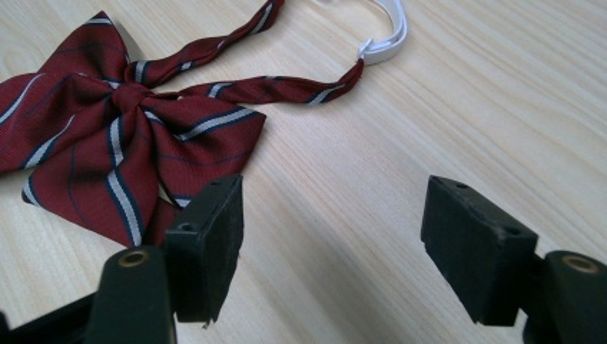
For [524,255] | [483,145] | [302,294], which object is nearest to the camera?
[524,255]

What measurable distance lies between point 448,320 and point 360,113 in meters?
0.100

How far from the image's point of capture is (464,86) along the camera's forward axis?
0.163 m

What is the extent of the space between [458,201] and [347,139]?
0.080 meters

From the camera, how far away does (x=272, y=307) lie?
129mm

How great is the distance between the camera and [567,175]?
14.5 cm

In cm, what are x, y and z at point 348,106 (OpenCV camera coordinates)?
(2.3, -3.3, 16.0)

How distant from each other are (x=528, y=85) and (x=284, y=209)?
0.469ft

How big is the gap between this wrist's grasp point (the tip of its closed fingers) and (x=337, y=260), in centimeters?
3.9

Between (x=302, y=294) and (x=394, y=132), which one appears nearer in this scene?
(x=302, y=294)

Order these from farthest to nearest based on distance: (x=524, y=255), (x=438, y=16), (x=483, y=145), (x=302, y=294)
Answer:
(x=438, y=16) → (x=483, y=145) → (x=302, y=294) → (x=524, y=255)

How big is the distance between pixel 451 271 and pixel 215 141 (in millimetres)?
108

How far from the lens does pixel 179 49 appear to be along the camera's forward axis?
175 mm

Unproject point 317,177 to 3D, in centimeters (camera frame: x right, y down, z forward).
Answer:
(0.7, 0.2, 14.8)

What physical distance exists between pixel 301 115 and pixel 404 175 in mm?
59

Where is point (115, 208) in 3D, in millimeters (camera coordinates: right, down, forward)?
(-82, 16, 135)

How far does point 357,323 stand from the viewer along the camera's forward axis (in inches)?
4.96

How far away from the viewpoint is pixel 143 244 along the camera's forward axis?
137mm

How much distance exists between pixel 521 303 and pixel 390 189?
80 millimetres

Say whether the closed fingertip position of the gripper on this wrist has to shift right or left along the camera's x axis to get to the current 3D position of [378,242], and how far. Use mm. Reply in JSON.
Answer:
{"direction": "right", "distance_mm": 24}

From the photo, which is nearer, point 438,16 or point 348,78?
point 348,78

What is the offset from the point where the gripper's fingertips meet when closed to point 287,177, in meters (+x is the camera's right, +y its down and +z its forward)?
(-0.016, -0.004, 0.036)

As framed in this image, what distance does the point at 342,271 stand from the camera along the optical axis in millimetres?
133

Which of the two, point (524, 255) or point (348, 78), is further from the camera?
point (348, 78)

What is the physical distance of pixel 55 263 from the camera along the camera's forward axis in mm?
138

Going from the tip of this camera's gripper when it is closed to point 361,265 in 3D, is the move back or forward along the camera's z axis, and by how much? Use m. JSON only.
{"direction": "forward", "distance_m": 0.021}

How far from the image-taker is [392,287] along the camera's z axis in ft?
0.428
